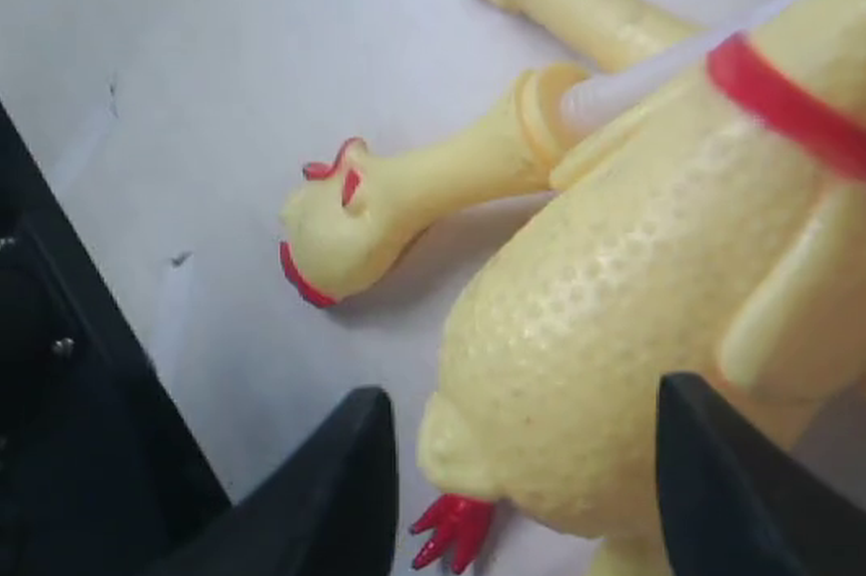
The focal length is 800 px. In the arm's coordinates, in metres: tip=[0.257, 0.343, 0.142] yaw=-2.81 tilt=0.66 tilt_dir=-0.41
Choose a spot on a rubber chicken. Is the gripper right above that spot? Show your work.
Rubber chicken: pixel (734, 230)
Where the gripper would land: (640, 410)
Offset right in the image ≈ 0.019 m
Offset up in the image ≈ 0.037 m
Image right, in the arm's axes = (cos(yaw), sin(yaw)) = (cos(-2.81), sin(-2.81)) = (-0.946, -0.326)
Image up, in the arm's axes = (-sin(yaw), cos(yaw)) = (0.326, -0.946)
Move = offset right × image right + offset up × image up = 0.019 × (-0.946, -0.326) + 0.037 × (0.326, -0.946) = (-0.006, -0.041) m
New position = tip + move = (0.257, 0.343) + (-0.006, -0.041) = (0.251, 0.302) m
Distance to move = √((-0.006)² + (-0.041)²) = 0.041 m
Lined up (within 0.02 m)? 0.041 ≥ 0.02, so no
